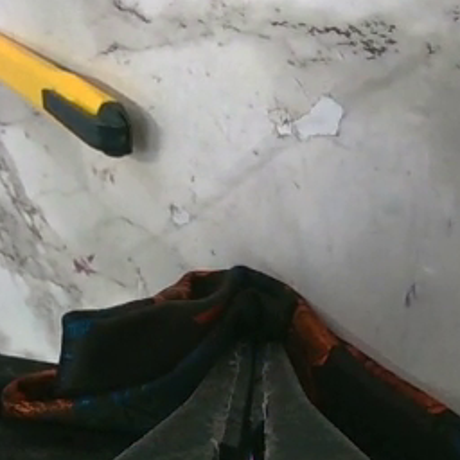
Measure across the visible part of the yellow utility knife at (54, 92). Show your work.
Physical size ≈ 1.2 cm
Endpoints: (43, 108), (69, 72)
Size in the image = √((69 - 43)² + (108 - 72)²) = 44 px
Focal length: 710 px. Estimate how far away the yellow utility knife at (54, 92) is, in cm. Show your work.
Depth = focal length × physical size / size in the image = 710 × 1.2 / 44 = 19.4 cm
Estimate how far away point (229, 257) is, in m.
0.163
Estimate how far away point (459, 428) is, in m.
0.121
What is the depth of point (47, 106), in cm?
19.1
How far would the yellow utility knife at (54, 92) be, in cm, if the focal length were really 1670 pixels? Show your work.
Depth = focal length × physical size / size in the image = 1670 × 1.2 / 44 = 45.5 cm
